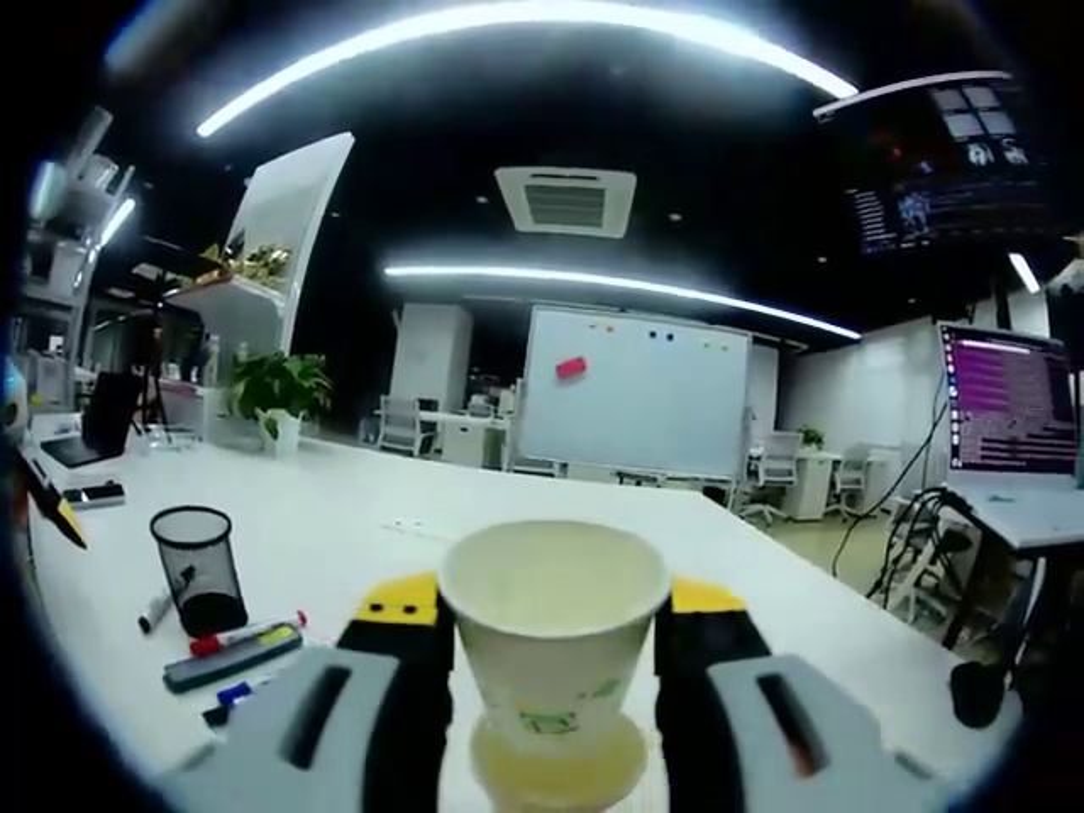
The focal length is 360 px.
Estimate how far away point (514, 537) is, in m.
0.115
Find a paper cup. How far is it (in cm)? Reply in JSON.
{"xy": [547, 613], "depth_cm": 11.3}
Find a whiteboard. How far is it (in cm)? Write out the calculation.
Pixel: (656, 402)
Edge pixels: (629, 467), (643, 315)
Span in pixels = sqrt((643 - 629)^2 + (467 - 315)^2) = 153 px
Real span: about 57.7 cm
Depth = focal length * real span / span in pixels = 360 * 57.7 / 153 = 135.8 cm
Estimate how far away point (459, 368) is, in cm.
549.0
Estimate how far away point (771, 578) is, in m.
0.428
